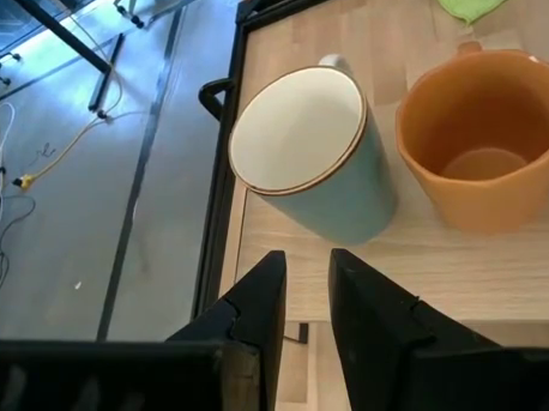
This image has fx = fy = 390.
Prompt: Give the along-axis distance from the fingertip plane to the brownish-orange mug at 487,112.
Response: 163 millimeters

Prompt: sideways + vertical offset from gripper axis to the brownish-orange mug at 487,112
Response: 130 millimeters right / 23 millimeters up

